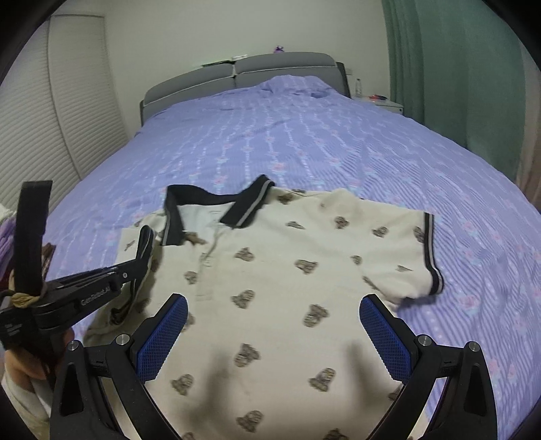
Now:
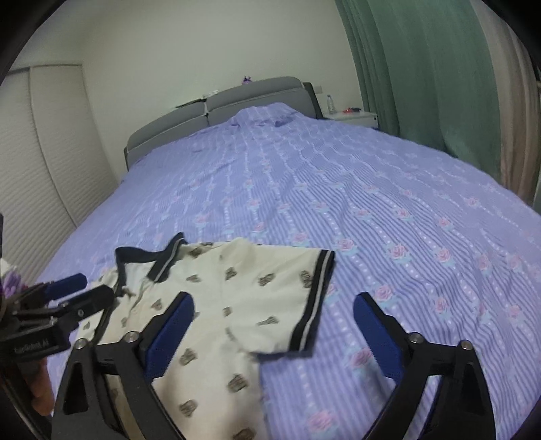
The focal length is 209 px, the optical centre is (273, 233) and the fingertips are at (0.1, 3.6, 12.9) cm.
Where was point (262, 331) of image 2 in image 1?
[405, 277]
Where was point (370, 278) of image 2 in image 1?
[457, 242]
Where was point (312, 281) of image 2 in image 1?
[423, 237]
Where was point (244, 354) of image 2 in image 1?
[389, 302]
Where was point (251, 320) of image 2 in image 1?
[385, 268]
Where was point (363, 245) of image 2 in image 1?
[446, 216]
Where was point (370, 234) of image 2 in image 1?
[448, 208]
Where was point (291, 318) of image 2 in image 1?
[420, 267]
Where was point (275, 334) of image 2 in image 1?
[419, 279]
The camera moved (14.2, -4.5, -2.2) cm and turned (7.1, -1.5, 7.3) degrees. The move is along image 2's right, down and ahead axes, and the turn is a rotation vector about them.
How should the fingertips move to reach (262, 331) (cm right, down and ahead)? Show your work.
Same point in image 1: (405, 277)
Lens distortion: too large to triangulate
Depth by eye ≈ 17.9 cm
Right of the camera ≈ -1.0 cm
Down from the camera ≈ 9.2 cm
Offset = (right, down, depth) − fingertips = (-1.0, 9.2, 17.9) − (0.1, 3.6, 12.9) = (-1.1, 5.6, 5.0) cm
Between the fingers? no
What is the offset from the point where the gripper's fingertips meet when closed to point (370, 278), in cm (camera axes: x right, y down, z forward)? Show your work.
Same point in image 1: (457, 242)
Lens distortion: too large to triangulate
Depth by eye ≈ 20.7 cm
Right of the camera ≈ 10.6 cm
Down from the camera ≈ 5.0 cm
Offset = (right, down, depth) − fingertips = (10.6, 5.0, 20.7) − (0.1, 3.6, 12.9) = (10.5, 1.4, 7.8) cm
Between the fingers? no
